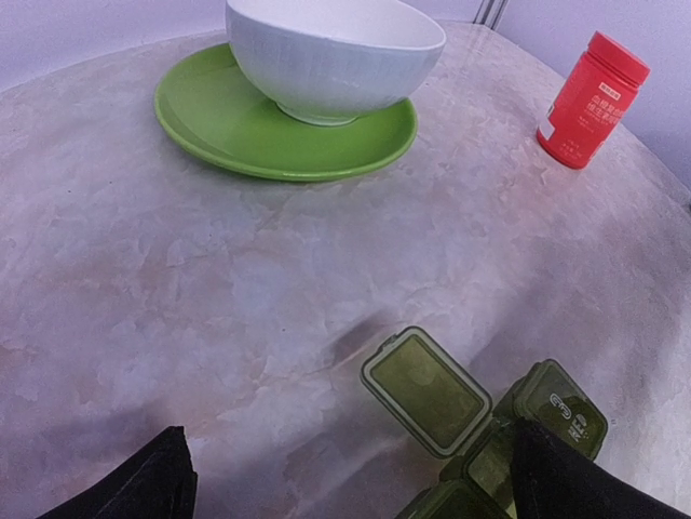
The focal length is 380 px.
Would taping a card over the left half of the image leave the green plate @ (209, 108) mostly uncovered?
Answer: no
Using clock directions with 12 straight ahead, is the red cylindrical bottle @ (600, 87) nearer 3 o'clock or 9 o'clock for someone behind the camera facing the same way?
Answer: 3 o'clock
